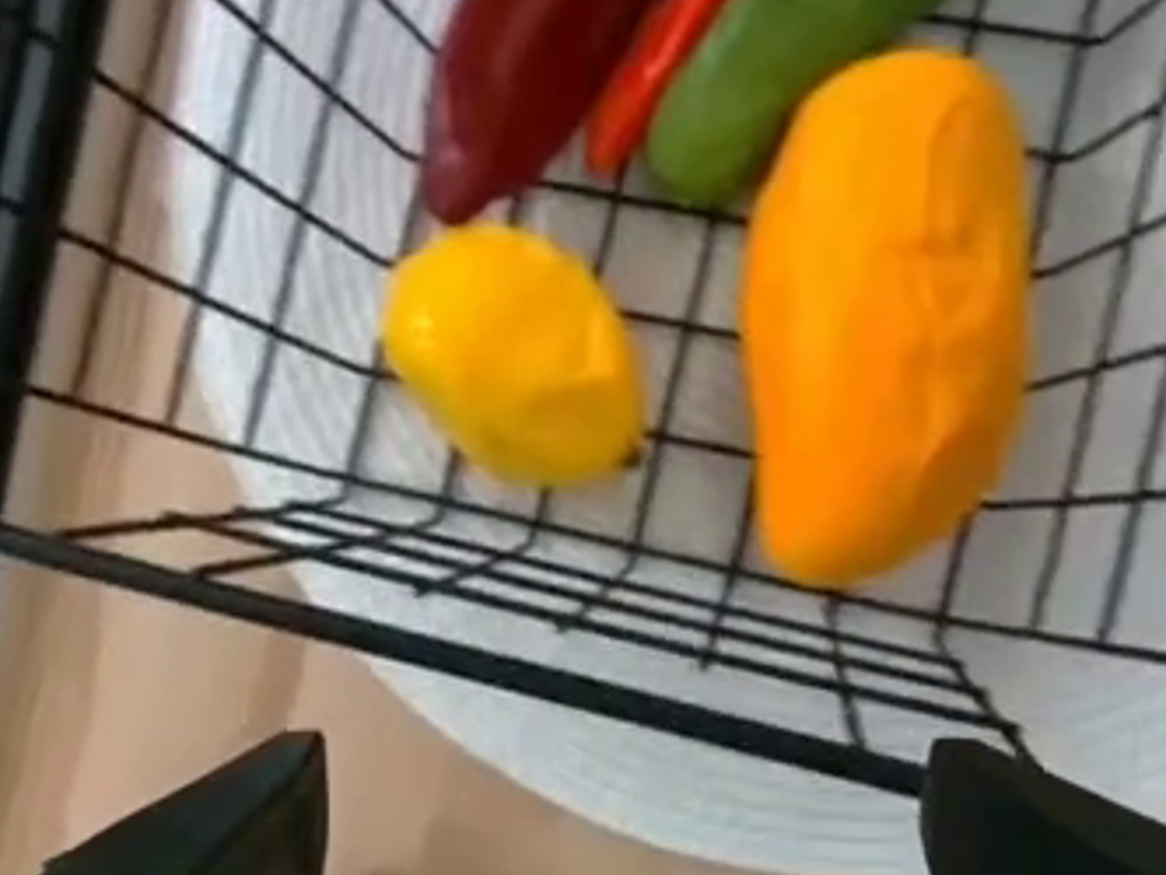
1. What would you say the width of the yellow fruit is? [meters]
0.066 metres
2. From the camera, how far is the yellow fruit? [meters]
0.249 metres
